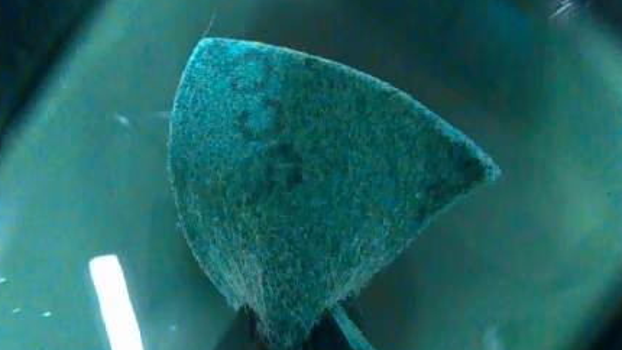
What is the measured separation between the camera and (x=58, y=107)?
4.71 inches

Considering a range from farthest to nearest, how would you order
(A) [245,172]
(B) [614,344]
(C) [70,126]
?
1. (B) [614,344]
2. (C) [70,126]
3. (A) [245,172]

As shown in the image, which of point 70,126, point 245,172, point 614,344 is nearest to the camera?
point 245,172

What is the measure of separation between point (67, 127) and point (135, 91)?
2.0 cm

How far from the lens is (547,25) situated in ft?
0.45

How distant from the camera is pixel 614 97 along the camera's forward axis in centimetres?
14.2

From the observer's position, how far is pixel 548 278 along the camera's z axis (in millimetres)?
148

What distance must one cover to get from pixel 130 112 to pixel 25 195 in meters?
0.04

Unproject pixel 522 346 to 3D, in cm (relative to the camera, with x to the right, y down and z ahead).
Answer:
(6.5, 5.3, 15.0)

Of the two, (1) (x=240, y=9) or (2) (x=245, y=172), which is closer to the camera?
(2) (x=245, y=172)

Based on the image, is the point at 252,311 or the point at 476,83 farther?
the point at 476,83

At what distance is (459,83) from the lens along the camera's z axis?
0.14m

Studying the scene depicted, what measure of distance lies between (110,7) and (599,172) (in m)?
0.15

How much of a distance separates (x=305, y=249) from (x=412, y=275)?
70mm

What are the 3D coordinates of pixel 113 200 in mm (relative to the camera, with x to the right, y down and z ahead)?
(-54, 7, 125)

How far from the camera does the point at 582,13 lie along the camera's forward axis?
0.447 feet

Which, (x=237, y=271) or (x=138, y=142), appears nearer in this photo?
(x=237, y=271)

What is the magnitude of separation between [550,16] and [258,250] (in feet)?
0.36

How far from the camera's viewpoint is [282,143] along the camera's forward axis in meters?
0.08

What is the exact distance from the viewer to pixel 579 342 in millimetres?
151

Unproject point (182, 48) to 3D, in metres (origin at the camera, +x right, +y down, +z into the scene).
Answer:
(-0.034, -0.034, 0.123)

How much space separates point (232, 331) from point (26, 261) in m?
0.08

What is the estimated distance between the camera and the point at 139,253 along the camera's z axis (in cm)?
12.9
